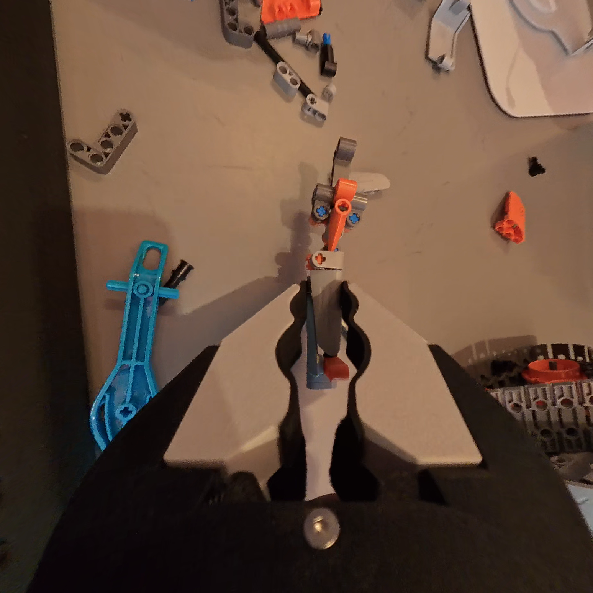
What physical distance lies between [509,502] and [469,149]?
256 millimetres

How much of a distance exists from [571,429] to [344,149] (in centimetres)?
18.8

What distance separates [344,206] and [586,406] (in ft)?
0.531

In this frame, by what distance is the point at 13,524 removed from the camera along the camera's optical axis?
11.7 cm

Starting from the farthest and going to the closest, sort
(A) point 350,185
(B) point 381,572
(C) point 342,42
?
(C) point 342,42 → (A) point 350,185 → (B) point 381,572

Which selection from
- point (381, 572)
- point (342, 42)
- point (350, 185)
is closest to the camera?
point (381, 572)

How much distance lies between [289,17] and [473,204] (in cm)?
17.2

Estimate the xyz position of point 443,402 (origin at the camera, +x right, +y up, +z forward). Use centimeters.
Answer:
(3.7, -2.6, 7.1)

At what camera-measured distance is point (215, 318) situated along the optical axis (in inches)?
6.53

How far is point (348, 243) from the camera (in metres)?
0.194

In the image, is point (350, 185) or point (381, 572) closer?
point (381, 572)

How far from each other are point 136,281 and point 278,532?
129mm

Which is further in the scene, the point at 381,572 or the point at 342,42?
the point at 342,42

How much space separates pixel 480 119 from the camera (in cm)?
24.0

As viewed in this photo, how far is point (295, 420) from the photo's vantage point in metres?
0.072

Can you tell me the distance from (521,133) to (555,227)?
87mm

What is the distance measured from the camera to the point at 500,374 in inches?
8.38

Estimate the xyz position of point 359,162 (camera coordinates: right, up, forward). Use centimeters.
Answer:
(4.3, 8.6, 20.3)

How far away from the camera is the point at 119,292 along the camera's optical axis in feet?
0.506

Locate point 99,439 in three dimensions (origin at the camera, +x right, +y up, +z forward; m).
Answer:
(-0.083, -0.062, 0.137)

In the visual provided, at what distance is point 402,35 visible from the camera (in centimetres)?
22.3

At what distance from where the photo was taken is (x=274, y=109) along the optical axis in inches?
7.41
